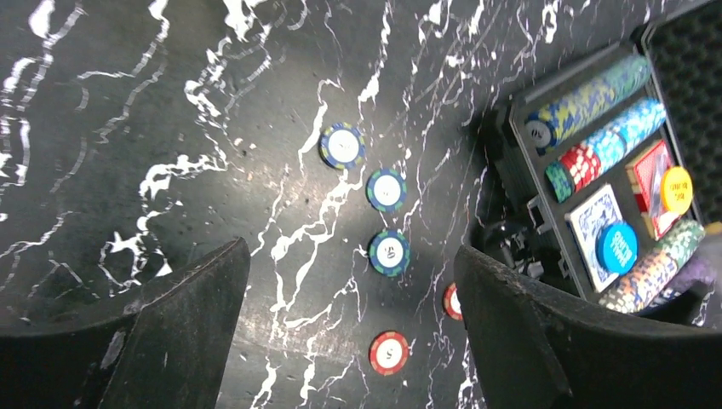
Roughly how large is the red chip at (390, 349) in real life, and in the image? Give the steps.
Physical size ≈ 3.9 cm
Edge pixels: (375, 369), (402, 335)
Size in the image = √((402 - 375)² + (369 - 335)²) = 43 px
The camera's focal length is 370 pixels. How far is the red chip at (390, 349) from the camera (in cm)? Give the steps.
Distance = focal length × physical size / size in the image = 370 × 3.9 / 43 = 33.6 cm
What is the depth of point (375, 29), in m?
0.337
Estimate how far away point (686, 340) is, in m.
0.046
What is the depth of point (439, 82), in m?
0.364
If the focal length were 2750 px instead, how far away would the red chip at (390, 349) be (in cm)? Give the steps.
Distance = focal length × physical size / size in the image = 2750 × 3.9 / 43 = 249.4 cm
